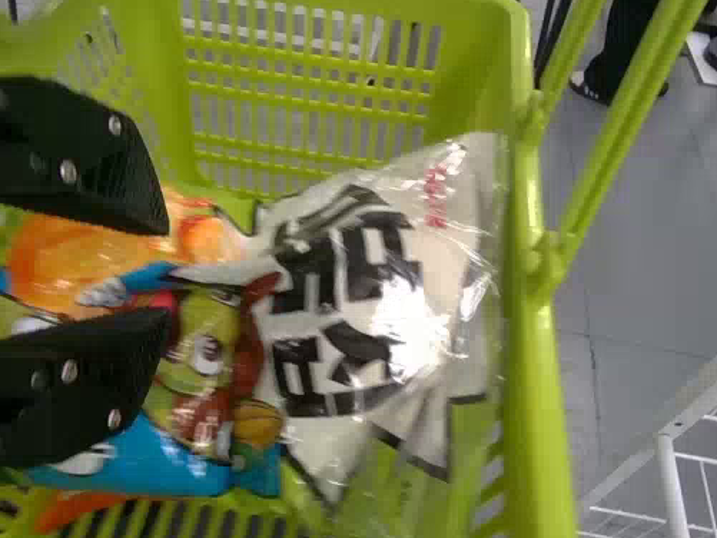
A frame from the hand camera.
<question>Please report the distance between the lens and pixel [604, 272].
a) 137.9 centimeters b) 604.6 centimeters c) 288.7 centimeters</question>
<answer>a</answer>
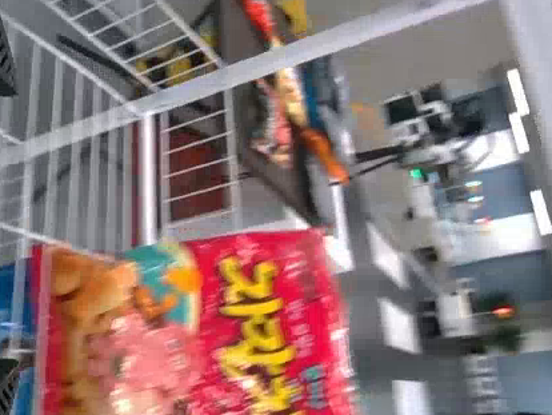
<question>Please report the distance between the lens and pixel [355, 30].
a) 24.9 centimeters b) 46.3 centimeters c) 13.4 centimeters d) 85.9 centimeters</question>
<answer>b</answer>
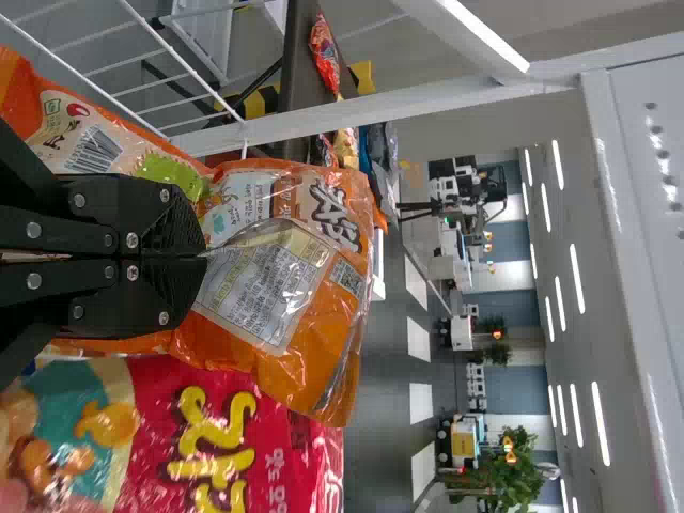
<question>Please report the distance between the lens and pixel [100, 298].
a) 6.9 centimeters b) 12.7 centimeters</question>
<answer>b</answer>
